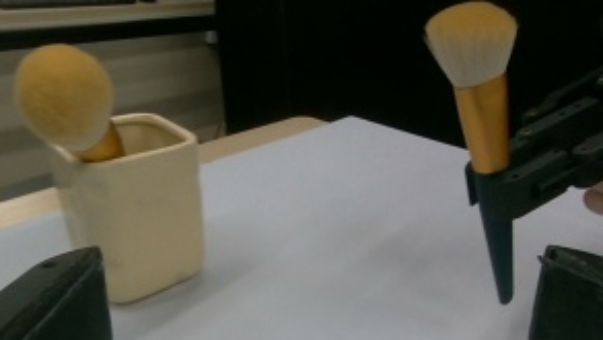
A grasp on the makeup brush at (62, 87) requires a jaw opening of about 43 millimeters.
